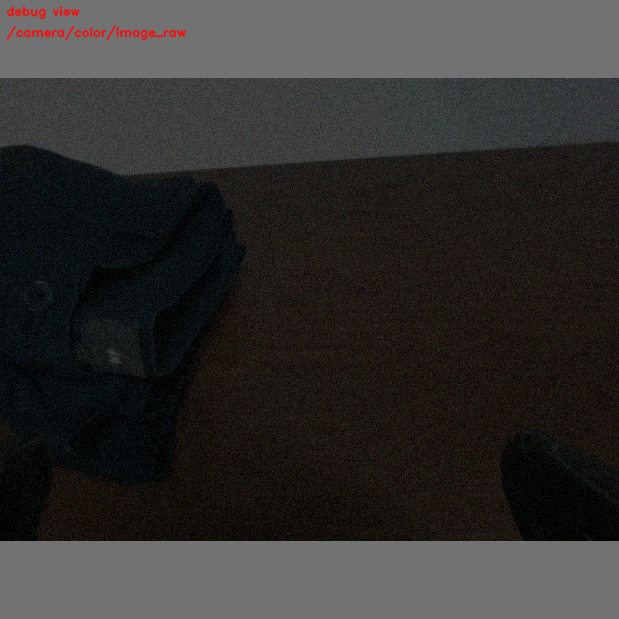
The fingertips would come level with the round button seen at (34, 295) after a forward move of 150 mm.
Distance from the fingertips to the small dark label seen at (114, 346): 170 mm.
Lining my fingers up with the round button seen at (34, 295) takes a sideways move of 125 mm left.
